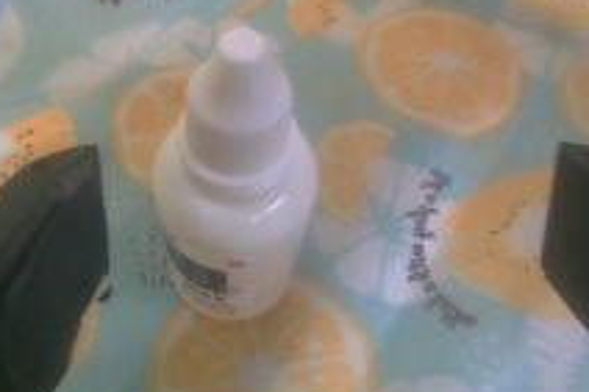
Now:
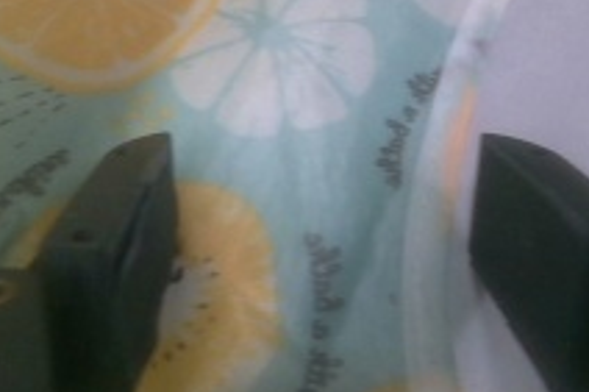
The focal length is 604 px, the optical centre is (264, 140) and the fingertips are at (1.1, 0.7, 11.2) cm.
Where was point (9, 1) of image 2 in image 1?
[186, 389]
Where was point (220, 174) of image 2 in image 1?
out of view
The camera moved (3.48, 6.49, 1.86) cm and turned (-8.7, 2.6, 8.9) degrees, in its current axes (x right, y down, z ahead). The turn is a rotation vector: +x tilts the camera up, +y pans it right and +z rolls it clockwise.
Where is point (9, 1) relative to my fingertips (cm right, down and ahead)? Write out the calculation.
In image 1: (186, 389)
Lens distortion: small
Without the rotation = (186, 389) rotated by (8.7, -2.6, -8.9) degrees = (194, 299)
Parallax in y = 299 - 1 = 298 px
Pixels from centre = 299 - 140 = 159 px
Depth = (focal length × move down - pixels from centre × move ahead) / parallax = (604 × 6.49 - 159 × 1.86) / 298 = (3919.96 - 295.74) / 298 = 3624.22 / 298 = 12.2 cm
Right of the camera = (x - centre x) × depth / focal length = (9 - 264) × 12.2 / 604 = -5.2 cm
Down from the camera = (y - centre y) × depth / focal length = (1 - 140) × 12.2 / 604 = -2.8 cm
From the fingertips = (right, down, depth) - fingertips = (-5.2, -2.8, 12.2) - (1.1, 0.7, 11.2) = (-6.3, -3.5, 1.0) cm
Would closing now pinch that exact spot? no
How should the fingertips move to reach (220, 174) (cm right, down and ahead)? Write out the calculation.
In image 1: out of view, so can't triangulate
Estimated depth ≈ 10.4 cm
Right of the camera = (x - centre x) × depth / focal length = (220 - 264) × 10.4 / 604 = -0.8 cm
Down from the camera = (y - centre y) × depth / focal length = (174 - 140) × 10.4 / 604 = 0.6 cm
From the fingertips = (right, down, depth) - fingertips = (-0.8, 0.6, 10.4) - (1.1, 0.7, 11.2) = (-1.9, -0.1, -0.8) cm
Would closing now pinch that exact spot? yes
